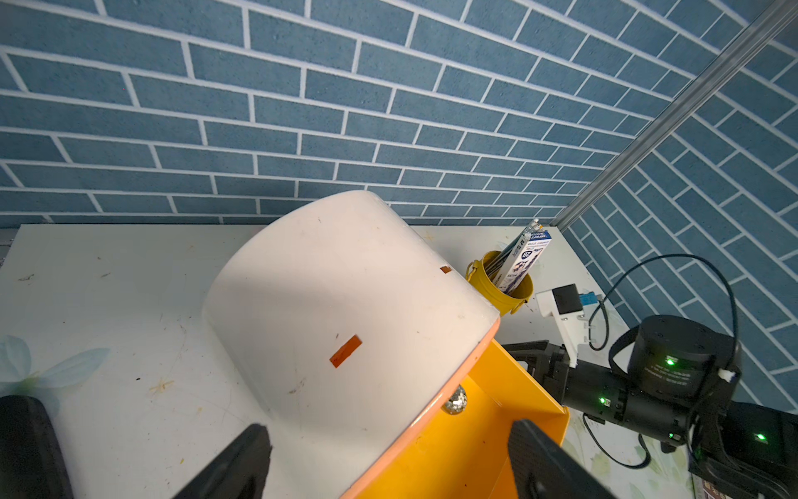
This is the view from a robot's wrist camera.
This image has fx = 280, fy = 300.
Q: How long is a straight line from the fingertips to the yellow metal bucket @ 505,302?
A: Approximately 406 mm
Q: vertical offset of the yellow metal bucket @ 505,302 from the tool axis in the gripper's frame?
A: 166 mm down
